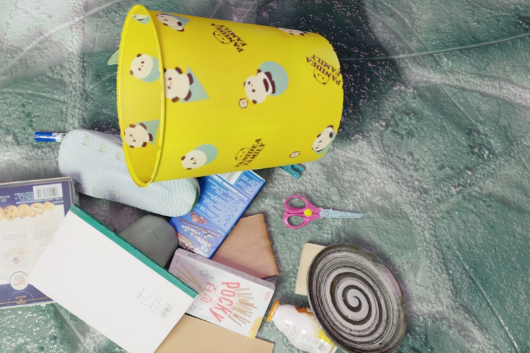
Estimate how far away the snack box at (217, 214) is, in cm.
91.8
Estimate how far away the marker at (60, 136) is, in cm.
97.4
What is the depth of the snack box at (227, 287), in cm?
89.6
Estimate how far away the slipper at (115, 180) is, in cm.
91.9
